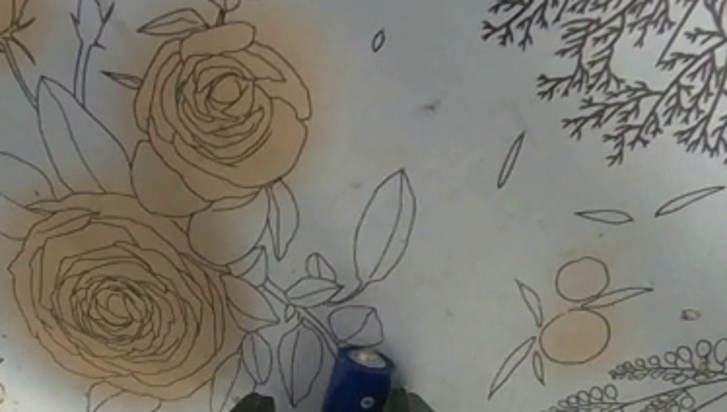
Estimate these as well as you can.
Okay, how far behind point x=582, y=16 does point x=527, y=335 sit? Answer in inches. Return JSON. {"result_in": 0.9}
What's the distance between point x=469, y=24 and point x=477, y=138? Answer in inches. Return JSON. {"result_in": 0.6}
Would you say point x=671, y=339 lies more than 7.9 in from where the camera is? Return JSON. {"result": false}
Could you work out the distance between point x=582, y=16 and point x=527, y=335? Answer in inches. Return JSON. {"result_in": 2.0}
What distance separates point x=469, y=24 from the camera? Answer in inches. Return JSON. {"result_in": 4.7}
